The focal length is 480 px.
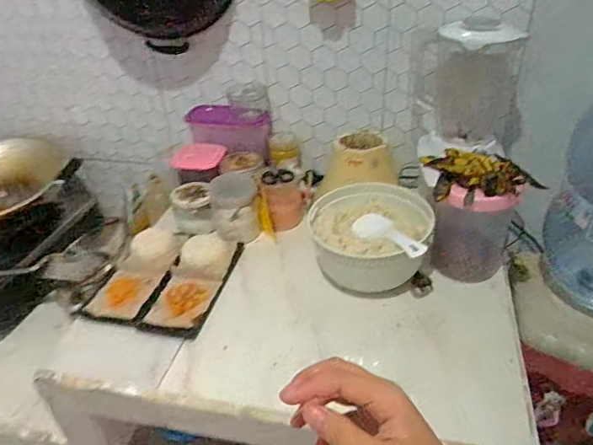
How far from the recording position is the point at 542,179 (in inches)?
35.97

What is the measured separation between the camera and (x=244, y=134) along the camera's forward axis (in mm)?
1071

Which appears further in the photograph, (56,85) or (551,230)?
(56,85)

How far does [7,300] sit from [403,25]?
3.095ft

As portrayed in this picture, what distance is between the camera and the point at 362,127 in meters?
0.992

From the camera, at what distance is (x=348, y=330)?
74.3cm

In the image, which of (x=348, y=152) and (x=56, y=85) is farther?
(x=56, y=85)

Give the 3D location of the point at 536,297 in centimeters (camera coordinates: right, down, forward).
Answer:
(49.1, 15.4, 95.2)

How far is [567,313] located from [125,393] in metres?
0.802

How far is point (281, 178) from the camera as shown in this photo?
0.917m

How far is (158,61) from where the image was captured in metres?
1.035

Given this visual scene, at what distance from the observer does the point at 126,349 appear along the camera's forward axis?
2.416 ft

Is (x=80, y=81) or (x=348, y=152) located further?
(x=80, y=81)

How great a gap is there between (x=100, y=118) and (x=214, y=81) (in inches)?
12.45

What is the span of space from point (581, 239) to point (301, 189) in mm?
528

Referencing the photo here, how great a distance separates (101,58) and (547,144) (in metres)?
0.934

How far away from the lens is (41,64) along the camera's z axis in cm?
112.4

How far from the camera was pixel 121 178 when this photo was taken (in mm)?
1204

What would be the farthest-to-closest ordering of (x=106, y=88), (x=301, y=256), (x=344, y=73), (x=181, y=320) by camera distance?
(x=106, y=88)
(x=344, y=73)
(x=301, y=256)
(x=181, y=320)

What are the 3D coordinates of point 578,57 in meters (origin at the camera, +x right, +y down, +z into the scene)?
(0.436, -0.255, 0.715)

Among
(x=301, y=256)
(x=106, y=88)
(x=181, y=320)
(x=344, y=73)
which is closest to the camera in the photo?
(x=181, y=320)

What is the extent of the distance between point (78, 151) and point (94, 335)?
0.634 metres

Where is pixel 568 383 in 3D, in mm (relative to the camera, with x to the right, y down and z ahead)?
(518, 307, 879)
